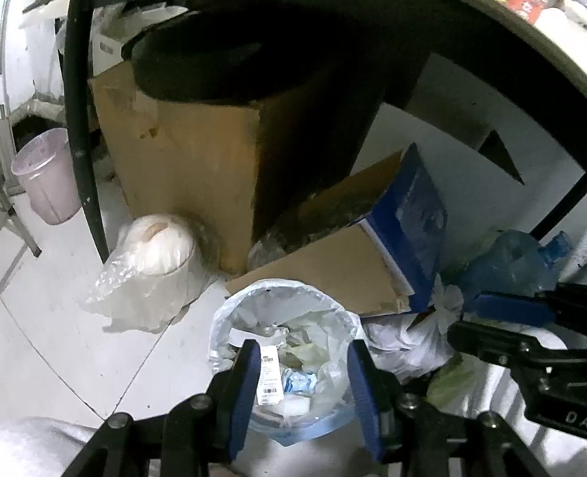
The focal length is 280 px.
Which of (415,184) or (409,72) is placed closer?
(415,184)

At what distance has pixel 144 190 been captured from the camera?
2.058 ft

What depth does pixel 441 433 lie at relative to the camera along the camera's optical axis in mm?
53

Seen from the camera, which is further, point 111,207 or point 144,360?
point 111,207

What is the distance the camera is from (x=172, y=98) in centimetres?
35.3

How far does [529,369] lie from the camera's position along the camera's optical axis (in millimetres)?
80

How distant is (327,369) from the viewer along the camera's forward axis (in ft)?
1.47

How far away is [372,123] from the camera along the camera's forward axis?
1.677 ft

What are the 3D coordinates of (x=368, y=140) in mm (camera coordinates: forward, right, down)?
(541, 151, -203)

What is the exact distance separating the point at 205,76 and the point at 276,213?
0.41 m

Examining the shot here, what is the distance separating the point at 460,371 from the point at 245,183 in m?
0.53

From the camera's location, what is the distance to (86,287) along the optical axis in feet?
2.07

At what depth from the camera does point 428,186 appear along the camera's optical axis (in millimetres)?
490

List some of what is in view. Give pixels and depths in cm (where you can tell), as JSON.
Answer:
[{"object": "tiled floor", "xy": [54, 329]}, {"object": "waste bin", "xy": [284, 357], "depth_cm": 48.1}, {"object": "blue-printed box", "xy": [417, 219], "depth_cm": 41.5}, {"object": "brown carton", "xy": [178, 154], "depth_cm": 48.2}]

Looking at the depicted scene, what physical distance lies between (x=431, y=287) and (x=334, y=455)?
44.0 cm

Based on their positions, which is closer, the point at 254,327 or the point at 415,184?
the point at 415,184

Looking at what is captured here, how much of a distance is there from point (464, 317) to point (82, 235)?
3.516 ft

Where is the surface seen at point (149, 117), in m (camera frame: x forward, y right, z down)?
(0.421, -0.251, -0.220)
